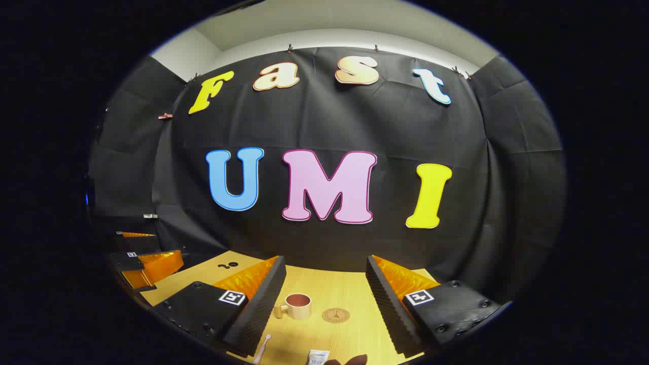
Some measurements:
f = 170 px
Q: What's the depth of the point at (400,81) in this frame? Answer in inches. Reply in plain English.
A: It's 20.0 inches away.
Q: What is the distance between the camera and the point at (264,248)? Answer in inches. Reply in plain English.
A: 28.2 inches or so.
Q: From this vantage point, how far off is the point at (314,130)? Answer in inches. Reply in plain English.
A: Roughly 22.8 inches from the viewpoint.
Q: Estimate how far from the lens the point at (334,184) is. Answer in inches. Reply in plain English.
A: 23.9 inches, roughly.
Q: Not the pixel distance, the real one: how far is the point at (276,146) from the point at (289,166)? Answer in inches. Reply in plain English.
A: That's roughly 4.3 inches.
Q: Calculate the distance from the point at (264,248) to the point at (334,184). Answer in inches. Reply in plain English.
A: About 19.6 inches apart.
